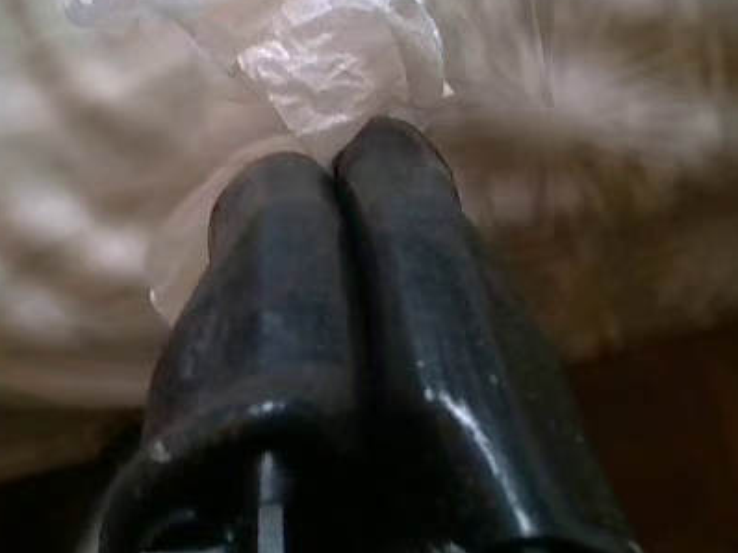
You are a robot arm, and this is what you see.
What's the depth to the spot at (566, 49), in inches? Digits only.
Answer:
7.5
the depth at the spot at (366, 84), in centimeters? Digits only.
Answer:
9.8
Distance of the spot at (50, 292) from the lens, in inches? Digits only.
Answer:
7.7
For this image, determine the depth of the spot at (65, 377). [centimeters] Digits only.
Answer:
20.9
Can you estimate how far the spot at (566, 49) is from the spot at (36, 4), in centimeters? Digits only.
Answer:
13.7
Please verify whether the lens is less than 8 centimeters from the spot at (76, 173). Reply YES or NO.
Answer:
NO
